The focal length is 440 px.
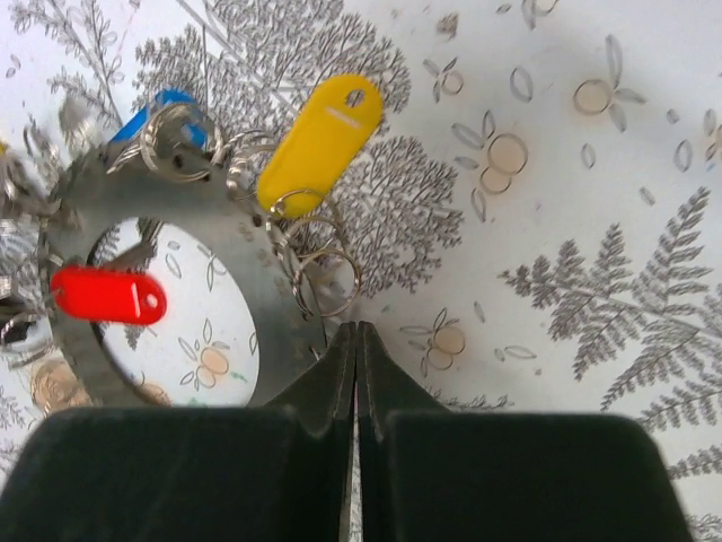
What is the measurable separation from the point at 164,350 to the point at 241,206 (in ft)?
0.266

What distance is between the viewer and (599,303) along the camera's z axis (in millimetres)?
127

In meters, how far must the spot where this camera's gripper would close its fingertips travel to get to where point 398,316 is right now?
0.015

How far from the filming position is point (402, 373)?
9.8cm

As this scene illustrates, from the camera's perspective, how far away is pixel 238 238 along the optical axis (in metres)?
0.147

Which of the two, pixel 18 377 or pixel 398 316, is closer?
pixel 398 316

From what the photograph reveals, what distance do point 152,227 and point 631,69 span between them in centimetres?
15.8

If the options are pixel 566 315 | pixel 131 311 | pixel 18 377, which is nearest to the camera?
pixel 566 315

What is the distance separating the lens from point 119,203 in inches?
6.29

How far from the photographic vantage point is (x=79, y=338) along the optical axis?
0.191m

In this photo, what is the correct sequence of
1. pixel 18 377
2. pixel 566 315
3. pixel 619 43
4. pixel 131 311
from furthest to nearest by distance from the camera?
pixel 18 377, pixel 131 311, pixel 566 315, pixel 619 43

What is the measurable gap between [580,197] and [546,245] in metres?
0.016

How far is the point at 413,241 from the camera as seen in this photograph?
0.452 ft

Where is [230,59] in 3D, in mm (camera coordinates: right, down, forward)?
(-41, -67, 137)

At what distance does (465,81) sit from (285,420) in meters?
0.111

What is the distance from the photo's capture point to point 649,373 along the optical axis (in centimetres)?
12.9

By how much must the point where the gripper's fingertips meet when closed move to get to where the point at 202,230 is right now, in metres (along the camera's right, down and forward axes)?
(-0.053, -0.035, 0.003)

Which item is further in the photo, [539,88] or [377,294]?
[377,294]

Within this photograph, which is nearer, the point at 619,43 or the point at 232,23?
the point at 619,43

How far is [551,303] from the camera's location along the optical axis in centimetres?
13.1

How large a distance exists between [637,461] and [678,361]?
4.66 inches

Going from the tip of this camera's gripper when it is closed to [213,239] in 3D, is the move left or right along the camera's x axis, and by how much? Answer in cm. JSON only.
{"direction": "left", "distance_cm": 4.9}

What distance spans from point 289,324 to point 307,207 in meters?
0.041

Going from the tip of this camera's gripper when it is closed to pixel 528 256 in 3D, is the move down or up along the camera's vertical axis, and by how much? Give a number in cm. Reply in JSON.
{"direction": "up", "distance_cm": 2.5}

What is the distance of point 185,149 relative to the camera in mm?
142

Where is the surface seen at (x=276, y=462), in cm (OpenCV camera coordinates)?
(-0.6, 1.4, 3.2)

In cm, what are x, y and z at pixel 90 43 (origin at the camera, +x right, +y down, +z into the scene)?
(-9.3, -8.0, 15.0)
